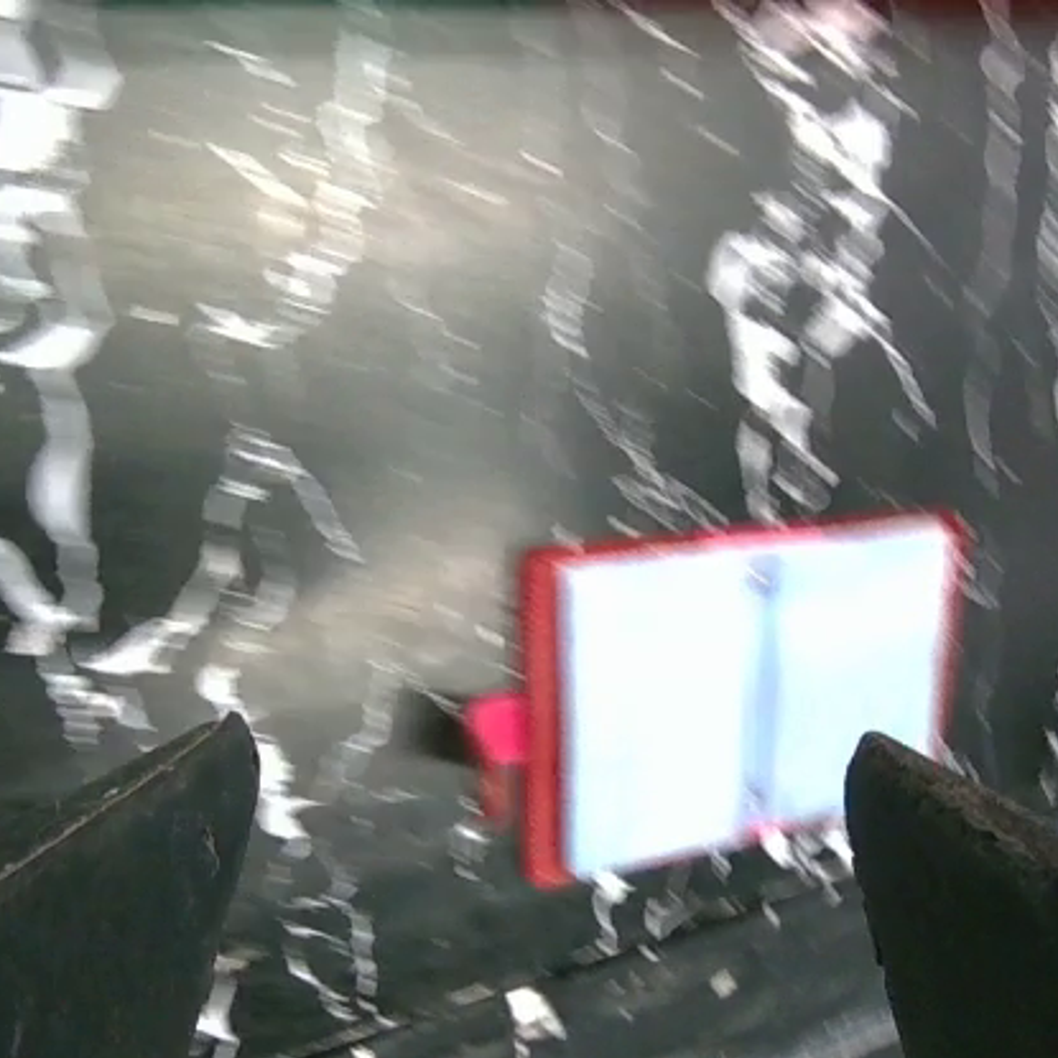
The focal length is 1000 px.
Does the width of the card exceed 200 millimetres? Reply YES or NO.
NO

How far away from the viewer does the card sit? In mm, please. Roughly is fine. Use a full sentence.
In camera coordinates, the card has a depth of 309 millimetres.

